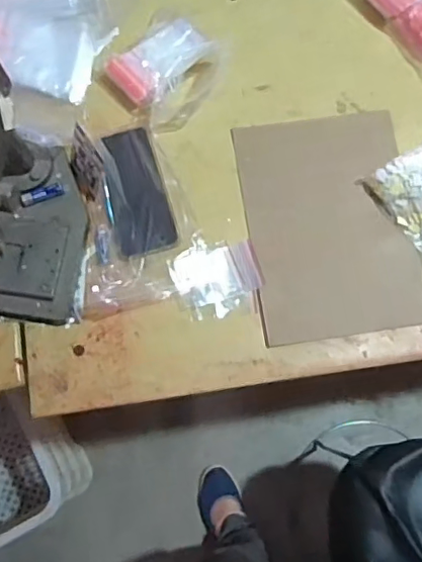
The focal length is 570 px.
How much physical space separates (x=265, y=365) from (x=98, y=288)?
209mm

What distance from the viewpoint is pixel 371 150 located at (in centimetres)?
72.7

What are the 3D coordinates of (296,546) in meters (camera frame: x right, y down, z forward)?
(0.194, 0.605, 1.309)

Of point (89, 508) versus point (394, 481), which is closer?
point (394, 481)

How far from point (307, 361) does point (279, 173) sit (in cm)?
24.0

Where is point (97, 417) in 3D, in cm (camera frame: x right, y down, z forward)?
(-26.7, 32.3, 135.8)

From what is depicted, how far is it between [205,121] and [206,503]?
3.096ft

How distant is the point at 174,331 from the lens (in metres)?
0.671

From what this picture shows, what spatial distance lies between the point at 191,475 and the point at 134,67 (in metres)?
0.965

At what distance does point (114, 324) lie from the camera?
67.3cm

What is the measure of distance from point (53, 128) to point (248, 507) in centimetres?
97.2

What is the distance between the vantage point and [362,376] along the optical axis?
1410 millimetres

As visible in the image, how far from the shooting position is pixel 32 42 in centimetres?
73.1

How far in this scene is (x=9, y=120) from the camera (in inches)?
22.16

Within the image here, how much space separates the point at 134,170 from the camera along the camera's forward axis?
2.262 ft

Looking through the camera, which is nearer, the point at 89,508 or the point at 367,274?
the point at 367,274

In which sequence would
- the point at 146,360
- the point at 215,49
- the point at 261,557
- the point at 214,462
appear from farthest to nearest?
the point at 214,462 > the point at 261,557 > the point at 215,49 > the point at 146,360

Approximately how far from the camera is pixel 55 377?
2.148 feet

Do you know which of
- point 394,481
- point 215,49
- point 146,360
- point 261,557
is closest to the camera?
point 146,360

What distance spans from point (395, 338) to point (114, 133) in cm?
42.3

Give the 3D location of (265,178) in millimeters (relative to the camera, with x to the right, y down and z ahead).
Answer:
(69, -130, 719)

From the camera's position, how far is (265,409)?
1.385 m

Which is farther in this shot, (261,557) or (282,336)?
(261,557)
